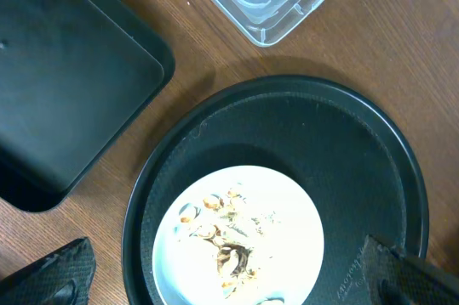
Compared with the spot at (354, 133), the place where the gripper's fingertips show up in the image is lower.
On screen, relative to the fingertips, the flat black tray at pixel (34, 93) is higher.
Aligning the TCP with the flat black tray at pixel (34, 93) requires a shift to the left.
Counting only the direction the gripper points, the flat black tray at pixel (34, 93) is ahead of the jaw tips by 18 cm.
